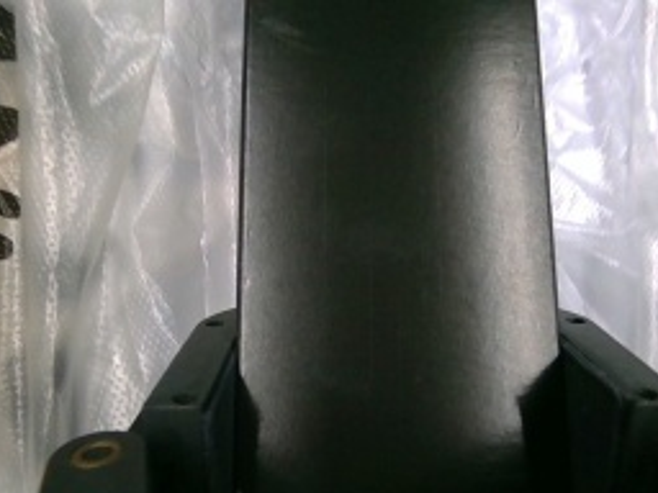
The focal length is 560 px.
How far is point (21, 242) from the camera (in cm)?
12.2
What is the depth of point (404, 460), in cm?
7.5
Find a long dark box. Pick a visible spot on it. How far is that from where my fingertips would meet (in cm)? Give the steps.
Where the fingertips would meet: pixel (387, 340), depth ≈ 11.2 cm
Long dark box: pixel (391, 309), depth ≈ 7.9 cm
Ahead = object depth - fingertip depth = 7.9 - 11.2 = -3.3 cm
Right of the fingertips ≈ -0.2 cm
Down from the fingertips ≈ -0.6 cm
Distance = sqrt(ahead^2 + right^2 + down^2) = sqrt((-3.3)^2 + (-0.2)^2 + (-0.6)^2) = 3.4 cm
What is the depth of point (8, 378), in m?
0.12
